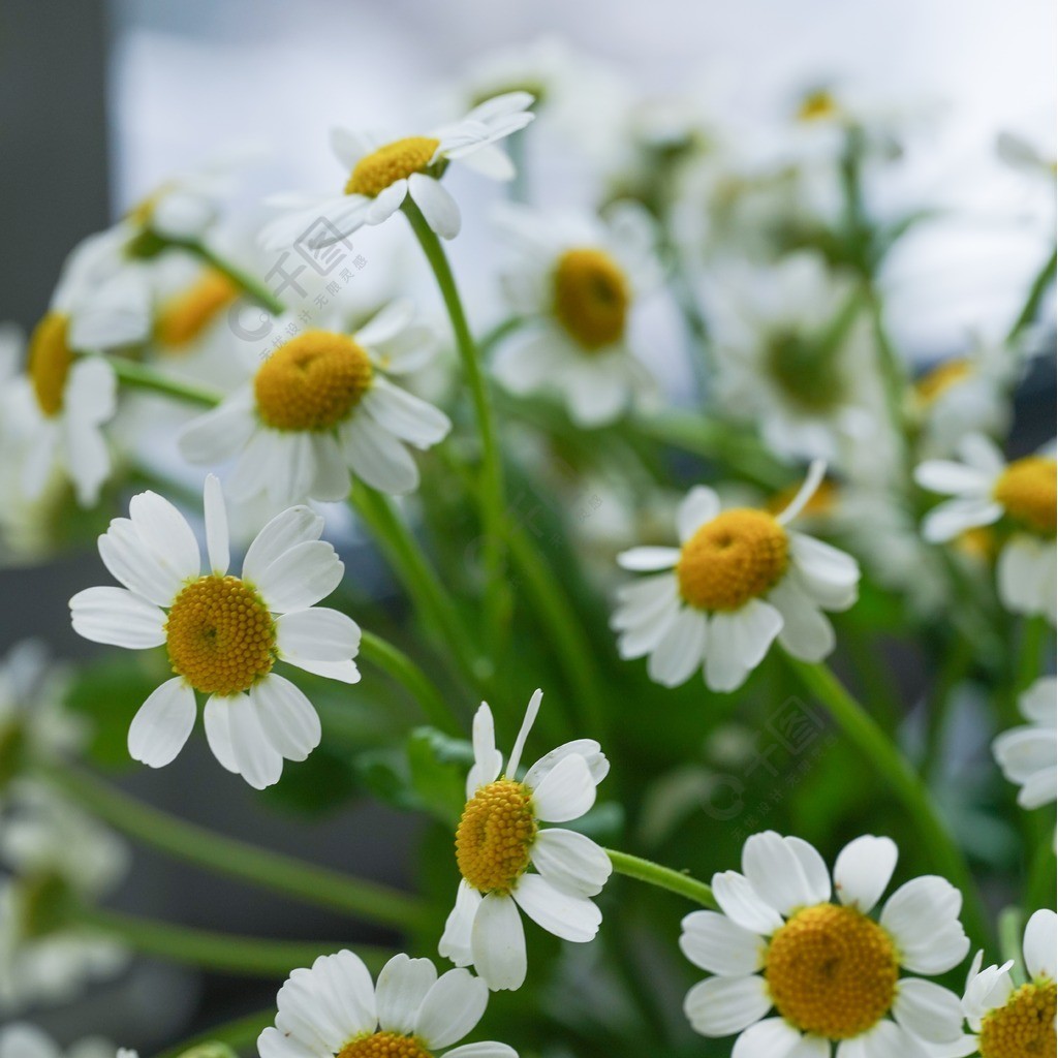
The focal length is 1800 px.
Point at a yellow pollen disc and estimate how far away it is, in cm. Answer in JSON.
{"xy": [832, 971], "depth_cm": 11.9}
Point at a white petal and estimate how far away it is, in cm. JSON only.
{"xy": [118, 618], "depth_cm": 12.1}
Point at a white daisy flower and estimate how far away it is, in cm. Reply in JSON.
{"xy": [222, 630], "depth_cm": 11.9}
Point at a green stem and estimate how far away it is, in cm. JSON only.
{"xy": [485, 427], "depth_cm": 14.5}
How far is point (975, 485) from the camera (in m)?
0.149
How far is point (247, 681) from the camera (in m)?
0.120
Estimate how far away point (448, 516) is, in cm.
18.4
